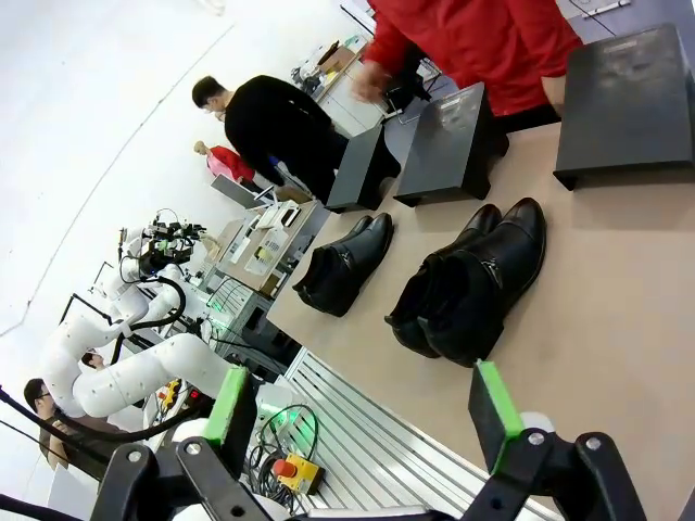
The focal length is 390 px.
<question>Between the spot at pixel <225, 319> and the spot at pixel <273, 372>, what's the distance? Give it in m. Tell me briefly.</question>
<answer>roughly 0.41 m</answer>
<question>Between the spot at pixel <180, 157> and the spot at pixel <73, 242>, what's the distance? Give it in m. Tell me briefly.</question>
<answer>roughly 1.72 m</answer>
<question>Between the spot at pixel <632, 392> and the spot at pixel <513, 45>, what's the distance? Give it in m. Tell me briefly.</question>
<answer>roughly 0.74 m</answer>
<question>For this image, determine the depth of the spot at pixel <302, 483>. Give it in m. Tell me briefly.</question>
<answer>About 0.76 m.</answer>
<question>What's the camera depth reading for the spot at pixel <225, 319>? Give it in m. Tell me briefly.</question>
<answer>2.15 m.</answer>
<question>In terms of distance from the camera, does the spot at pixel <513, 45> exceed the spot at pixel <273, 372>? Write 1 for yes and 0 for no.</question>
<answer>0</answer>
